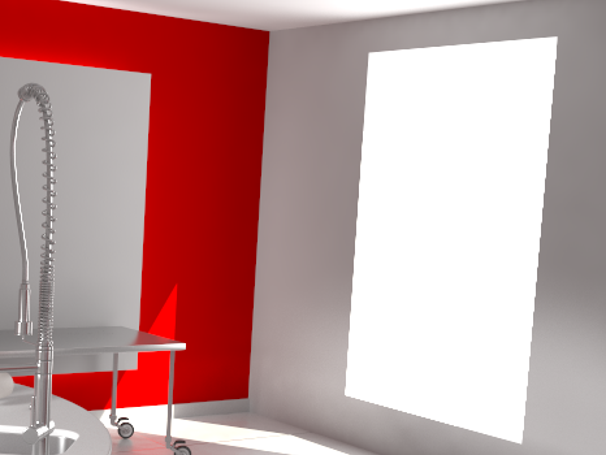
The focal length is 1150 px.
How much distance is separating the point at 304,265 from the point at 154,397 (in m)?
1.31

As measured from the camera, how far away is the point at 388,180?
7284 millimetres

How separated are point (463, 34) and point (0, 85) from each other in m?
2.57

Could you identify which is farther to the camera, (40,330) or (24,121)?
(24,121)

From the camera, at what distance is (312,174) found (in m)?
7.49

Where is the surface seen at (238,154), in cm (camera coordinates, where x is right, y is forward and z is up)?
(-44, 778, 49)

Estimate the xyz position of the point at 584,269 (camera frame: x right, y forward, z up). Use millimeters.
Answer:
(1388, 5846, -215)

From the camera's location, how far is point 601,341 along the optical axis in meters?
5.75

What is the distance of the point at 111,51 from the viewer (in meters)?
7.12

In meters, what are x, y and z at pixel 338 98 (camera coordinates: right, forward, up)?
(0.22, 7.31, 0.80)

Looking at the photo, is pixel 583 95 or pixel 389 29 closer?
pixel 583 95

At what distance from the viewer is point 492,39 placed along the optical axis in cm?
636

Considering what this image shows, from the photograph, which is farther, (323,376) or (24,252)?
(323,376)

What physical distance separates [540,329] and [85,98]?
9.42 ft

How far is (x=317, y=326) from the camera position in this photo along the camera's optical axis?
7.41 metres

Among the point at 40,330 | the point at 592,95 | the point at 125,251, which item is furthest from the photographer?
the point at 125,251

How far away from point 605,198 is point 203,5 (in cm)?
260

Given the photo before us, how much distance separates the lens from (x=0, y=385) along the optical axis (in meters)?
3.34

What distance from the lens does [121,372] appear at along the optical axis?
24.0ft

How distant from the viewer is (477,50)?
6731 mm

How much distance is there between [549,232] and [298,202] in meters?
2.04

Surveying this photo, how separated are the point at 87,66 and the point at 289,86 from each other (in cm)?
153

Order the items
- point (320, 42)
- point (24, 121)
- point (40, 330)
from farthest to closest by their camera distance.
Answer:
1. point (320, 42)
2. point (24, 121)
3. point (40, 330)
